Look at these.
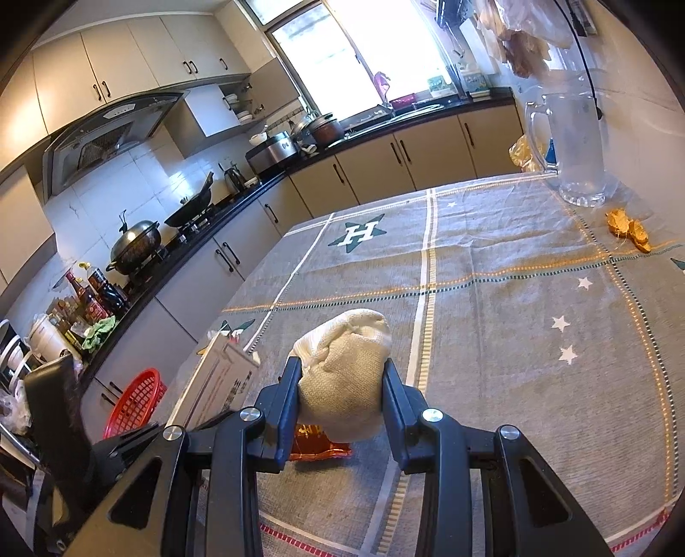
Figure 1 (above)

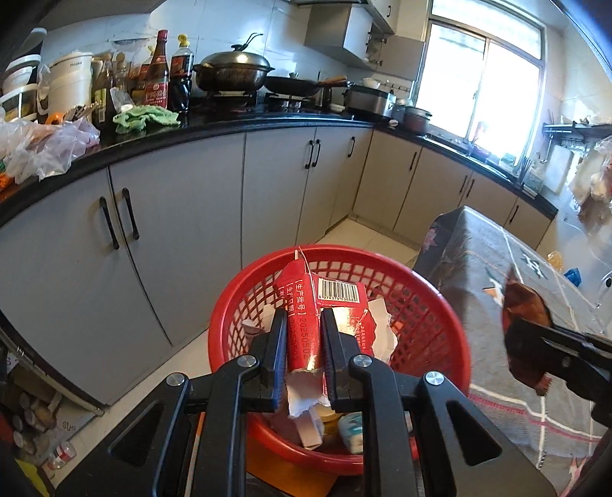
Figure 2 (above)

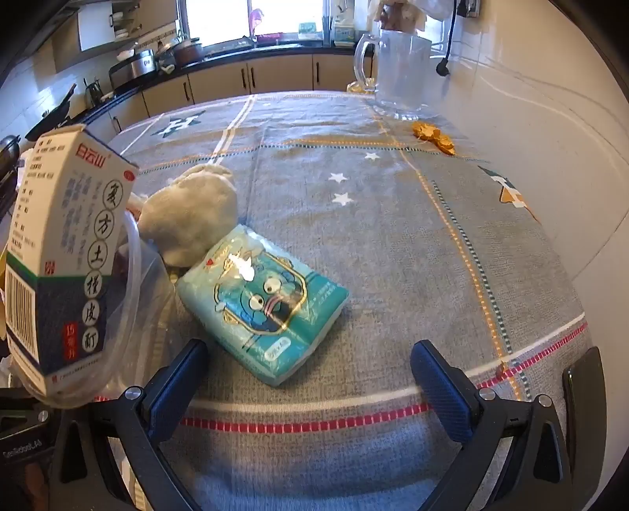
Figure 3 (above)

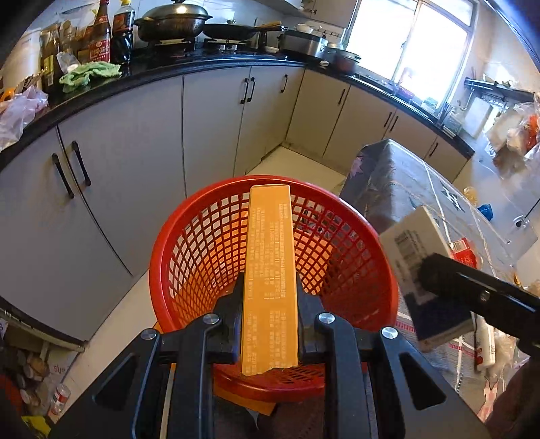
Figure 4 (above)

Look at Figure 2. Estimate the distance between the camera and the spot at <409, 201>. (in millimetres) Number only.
1492
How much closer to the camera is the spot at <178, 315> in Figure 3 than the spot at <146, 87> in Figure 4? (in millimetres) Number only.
254
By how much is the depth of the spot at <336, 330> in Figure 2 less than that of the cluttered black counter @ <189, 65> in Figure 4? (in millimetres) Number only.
345
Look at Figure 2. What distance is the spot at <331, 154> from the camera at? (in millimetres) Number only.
1087
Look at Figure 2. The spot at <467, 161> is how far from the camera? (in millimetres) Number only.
1135
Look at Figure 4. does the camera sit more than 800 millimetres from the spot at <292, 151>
yep
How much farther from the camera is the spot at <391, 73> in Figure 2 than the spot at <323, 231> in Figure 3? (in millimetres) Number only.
1332
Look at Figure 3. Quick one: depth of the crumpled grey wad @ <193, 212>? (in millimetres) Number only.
118
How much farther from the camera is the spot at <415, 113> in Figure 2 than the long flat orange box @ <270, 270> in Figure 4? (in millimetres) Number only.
1325
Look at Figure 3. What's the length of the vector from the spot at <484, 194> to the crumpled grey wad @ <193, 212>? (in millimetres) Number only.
258
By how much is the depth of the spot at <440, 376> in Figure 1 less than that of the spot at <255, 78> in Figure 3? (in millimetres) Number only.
844
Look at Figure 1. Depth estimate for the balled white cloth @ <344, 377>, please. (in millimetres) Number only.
103
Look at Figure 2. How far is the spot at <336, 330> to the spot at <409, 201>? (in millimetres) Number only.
1615
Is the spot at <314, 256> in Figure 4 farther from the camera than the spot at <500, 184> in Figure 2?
nope
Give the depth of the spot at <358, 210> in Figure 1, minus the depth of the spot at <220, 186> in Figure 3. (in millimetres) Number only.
374
